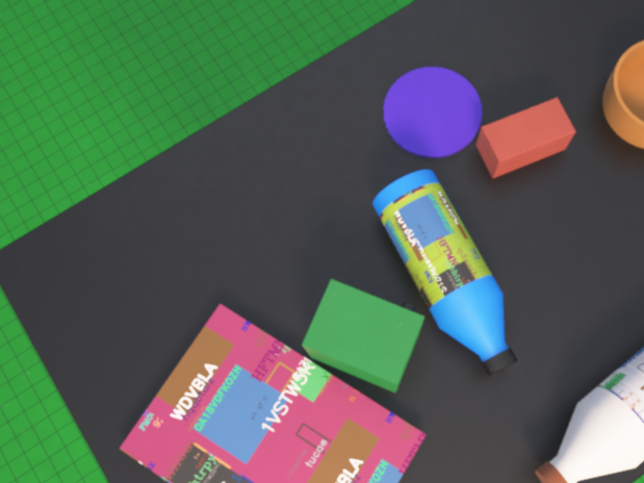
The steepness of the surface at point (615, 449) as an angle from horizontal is 31 degrees.
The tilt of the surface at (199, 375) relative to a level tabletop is 0 degrees.
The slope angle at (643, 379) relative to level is 32 degrees.
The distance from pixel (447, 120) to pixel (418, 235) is 15.8 centimeters.
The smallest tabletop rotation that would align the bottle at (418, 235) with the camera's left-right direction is 64 degrees.
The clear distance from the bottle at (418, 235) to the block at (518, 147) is 5.9 centimeters.
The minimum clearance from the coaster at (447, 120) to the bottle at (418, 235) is 3.6 centimeters.
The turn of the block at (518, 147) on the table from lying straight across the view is 21 degrees.
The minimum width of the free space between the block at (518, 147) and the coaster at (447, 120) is 0.6 centimeters.
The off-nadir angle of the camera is 17 degrees.
